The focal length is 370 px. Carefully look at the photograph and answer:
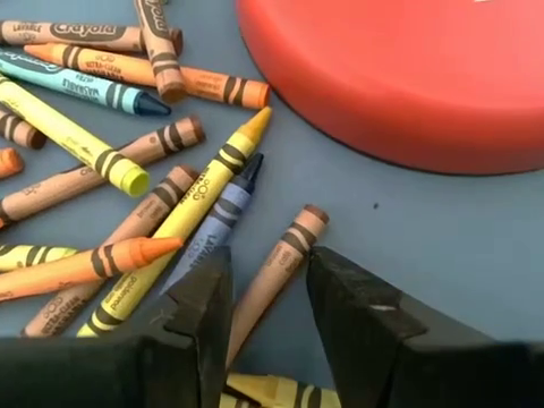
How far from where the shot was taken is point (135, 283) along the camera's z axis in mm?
103

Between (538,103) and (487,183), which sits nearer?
(538,103)

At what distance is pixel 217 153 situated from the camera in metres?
0.12

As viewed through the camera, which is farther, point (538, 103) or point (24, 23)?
point (24, 23)

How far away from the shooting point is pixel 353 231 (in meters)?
0.11

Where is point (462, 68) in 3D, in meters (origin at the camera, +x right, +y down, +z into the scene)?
(0.047, -0.033, 0.094)

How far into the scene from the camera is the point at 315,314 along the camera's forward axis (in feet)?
0.35

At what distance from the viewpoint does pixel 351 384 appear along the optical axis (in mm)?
84

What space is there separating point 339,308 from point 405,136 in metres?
0.05

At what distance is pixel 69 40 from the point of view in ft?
0.41

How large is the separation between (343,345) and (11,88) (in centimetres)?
13.1

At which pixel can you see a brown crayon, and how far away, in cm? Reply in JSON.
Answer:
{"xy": [273, 272], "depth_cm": 10.4}

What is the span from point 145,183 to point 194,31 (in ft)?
0.20

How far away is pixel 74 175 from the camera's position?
0.367ft

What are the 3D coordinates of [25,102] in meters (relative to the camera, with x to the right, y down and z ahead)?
(-0.082, -0.034, 0.115)

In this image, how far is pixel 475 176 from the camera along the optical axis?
0.378 ft

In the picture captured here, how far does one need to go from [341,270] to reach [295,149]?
0.151 feet
